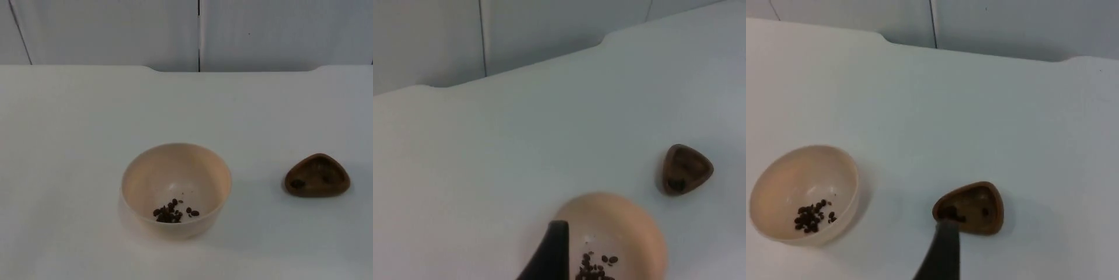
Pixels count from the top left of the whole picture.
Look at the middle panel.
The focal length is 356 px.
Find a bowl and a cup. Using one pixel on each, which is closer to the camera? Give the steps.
Bowl: pixel (635, 228), depth ≈ 47.5 cm
Cup: pixel (684, 169), depth ≈ 58.8 cm
Depths: 47.5 < 58.8
Answer: bowl
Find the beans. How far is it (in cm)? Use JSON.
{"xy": [594, 269], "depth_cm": 47.4}
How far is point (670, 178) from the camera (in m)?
0.560
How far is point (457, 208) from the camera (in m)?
0.509
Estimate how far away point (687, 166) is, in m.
0.591
